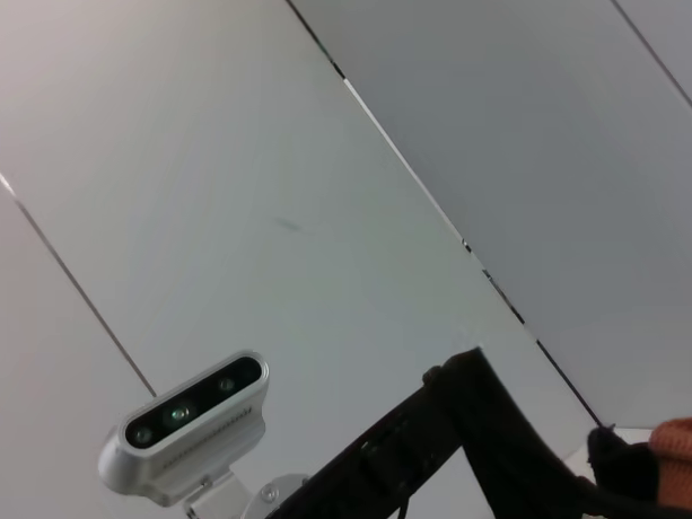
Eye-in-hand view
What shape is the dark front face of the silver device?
A long oval with rounded ends

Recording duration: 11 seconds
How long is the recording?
11 seconds

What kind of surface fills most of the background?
Smooth pale panels with thin seams

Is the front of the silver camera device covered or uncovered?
Uncovered

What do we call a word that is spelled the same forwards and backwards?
A word spelled the same forwards and backwards is called a palindrome.

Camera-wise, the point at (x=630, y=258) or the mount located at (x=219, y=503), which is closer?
mount located at (x=219, y=503)

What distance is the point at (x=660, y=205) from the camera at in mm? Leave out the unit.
582

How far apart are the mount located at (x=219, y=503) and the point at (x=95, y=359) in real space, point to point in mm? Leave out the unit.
496

